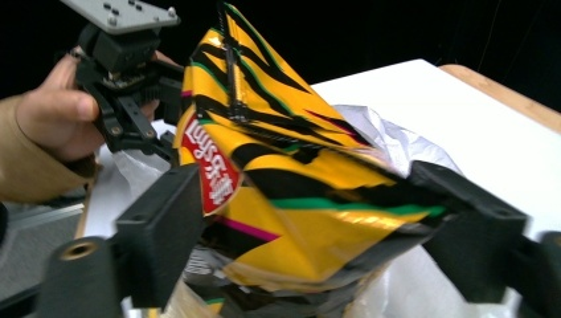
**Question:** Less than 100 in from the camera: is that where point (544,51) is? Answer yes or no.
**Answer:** yes

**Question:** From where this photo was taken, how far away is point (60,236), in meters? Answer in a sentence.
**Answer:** Measured from the camera, point (60,236) is 1.105 m away.

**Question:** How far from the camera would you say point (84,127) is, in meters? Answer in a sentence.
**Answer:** In camera coordinates, point (84,127) has a depth of 0.260 m.

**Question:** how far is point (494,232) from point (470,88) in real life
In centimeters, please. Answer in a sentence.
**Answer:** The segment joining point (470,88) and point (494,232) has a length of 41.8 cm.

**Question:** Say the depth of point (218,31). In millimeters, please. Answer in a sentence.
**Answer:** Measured from the camera, point (218,31) is 133 mm away.

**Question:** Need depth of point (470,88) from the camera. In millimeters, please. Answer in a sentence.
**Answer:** Point (470,88) is at a depth of 401 mm.

